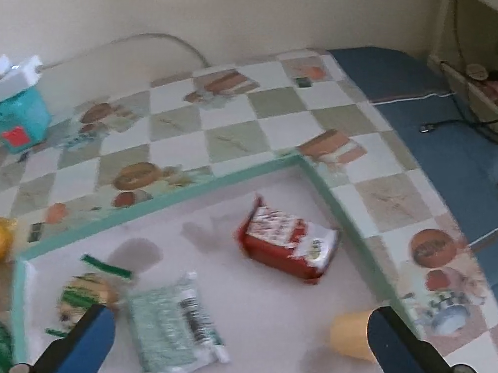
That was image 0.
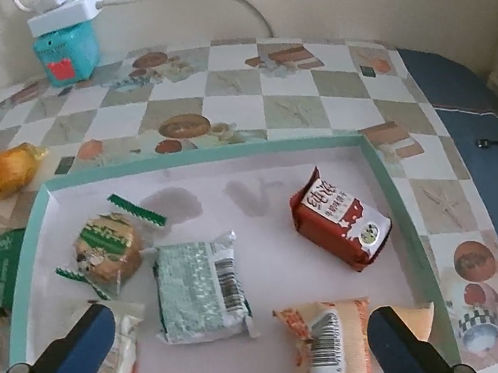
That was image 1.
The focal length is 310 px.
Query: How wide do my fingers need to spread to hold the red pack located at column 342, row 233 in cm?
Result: 4.4 centimetres.
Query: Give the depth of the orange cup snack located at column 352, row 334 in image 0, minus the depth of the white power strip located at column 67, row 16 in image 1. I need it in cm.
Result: -10.7 centimetres.
